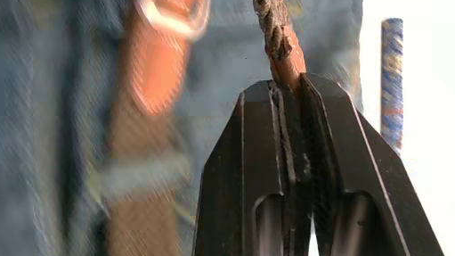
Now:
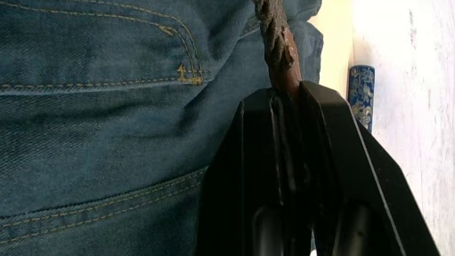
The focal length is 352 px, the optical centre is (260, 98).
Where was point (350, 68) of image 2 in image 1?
[382, 21]
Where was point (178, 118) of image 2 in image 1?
hidden
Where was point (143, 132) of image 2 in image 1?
hidden
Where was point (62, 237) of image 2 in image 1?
hidden
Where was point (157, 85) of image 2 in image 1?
hidden
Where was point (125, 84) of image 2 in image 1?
hidden
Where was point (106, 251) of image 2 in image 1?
hidden
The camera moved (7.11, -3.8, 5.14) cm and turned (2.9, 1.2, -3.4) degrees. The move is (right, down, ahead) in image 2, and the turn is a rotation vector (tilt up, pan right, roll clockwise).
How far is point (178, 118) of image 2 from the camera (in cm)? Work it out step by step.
In image 1: hidden, so can't triangulate
Depth: about 22.7 cm
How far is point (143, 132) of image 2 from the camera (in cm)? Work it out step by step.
In image 1: hidden, so can't triangulate
Depth: about 20.4 cm
